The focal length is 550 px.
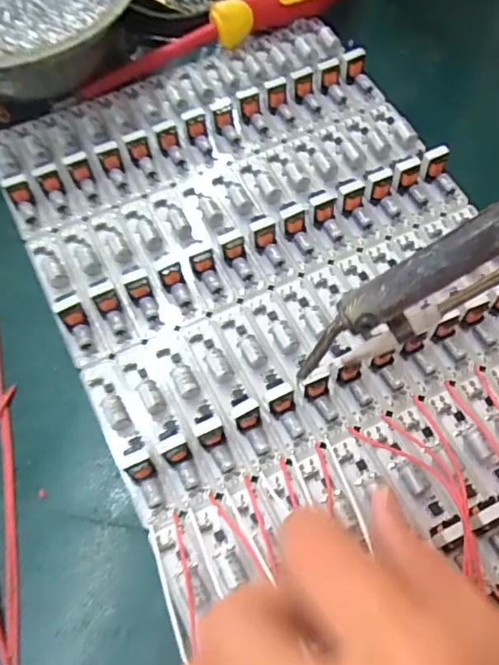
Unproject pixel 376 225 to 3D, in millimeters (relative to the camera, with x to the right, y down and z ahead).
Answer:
(59, -47, 265)

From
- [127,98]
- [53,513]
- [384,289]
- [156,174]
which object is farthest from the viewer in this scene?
[127,98]

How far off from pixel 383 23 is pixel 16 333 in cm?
26.9

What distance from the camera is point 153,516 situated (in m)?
0.198

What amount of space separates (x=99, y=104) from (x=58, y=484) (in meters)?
0.211

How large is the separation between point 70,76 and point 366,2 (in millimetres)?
170

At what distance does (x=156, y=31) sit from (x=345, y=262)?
0.618ft

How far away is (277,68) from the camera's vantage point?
0.328 metres

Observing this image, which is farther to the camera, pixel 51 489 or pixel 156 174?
pixel 156 174

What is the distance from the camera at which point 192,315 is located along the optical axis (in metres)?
0.245

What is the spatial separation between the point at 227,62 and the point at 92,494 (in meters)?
0.249

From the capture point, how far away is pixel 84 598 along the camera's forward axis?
184mm

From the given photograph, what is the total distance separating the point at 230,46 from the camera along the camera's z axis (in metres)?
0.337

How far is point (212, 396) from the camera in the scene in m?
0.223

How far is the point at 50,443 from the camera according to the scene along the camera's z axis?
0.716 feet

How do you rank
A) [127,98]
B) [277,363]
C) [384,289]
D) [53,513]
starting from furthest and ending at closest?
[127,98] > [277,363] > [53,513] > [384,289]

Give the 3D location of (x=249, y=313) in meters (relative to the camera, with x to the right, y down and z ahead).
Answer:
(0.000, -0.006, 0.242)

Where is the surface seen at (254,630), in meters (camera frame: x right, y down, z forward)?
(0.001, 0.069, 0.115)

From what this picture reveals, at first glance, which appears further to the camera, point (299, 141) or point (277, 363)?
point (299, 141)

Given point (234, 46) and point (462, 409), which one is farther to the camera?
point (234, 46)

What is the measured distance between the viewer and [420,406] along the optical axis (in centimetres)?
21.5

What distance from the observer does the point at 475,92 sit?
0.313m

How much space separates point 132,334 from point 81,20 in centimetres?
18.2
